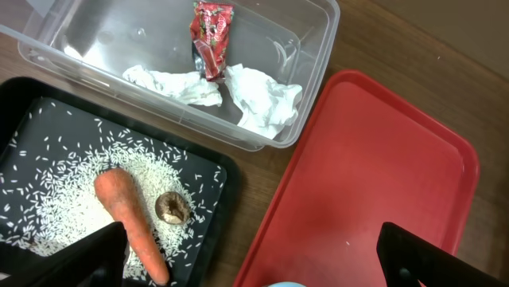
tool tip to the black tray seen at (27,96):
33.9 cm
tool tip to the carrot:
23.7 cm
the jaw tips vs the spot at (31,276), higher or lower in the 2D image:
higher
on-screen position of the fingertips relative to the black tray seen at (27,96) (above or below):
below
